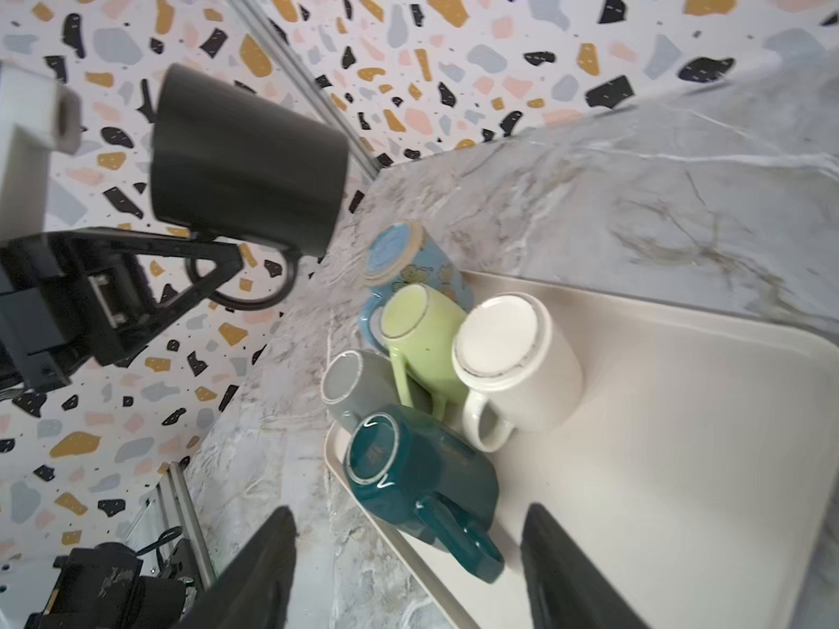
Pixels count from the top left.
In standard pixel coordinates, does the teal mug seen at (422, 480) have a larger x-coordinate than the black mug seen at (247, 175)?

Yes

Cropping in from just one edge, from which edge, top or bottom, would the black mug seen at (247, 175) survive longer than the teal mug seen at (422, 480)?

Bottom

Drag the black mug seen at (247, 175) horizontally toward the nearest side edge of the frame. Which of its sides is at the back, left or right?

Right

